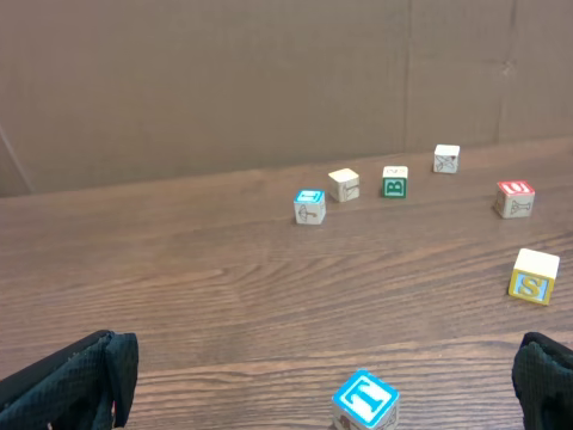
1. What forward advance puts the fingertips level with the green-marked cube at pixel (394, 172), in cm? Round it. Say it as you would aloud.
forty centimetres
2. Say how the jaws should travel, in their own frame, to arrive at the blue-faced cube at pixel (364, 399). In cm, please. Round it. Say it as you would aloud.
right three centimetres, down thirteen centimetres and forward nine centimetres
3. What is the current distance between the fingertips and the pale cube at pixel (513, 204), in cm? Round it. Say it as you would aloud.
forty centimetres
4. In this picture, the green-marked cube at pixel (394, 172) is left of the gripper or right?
right
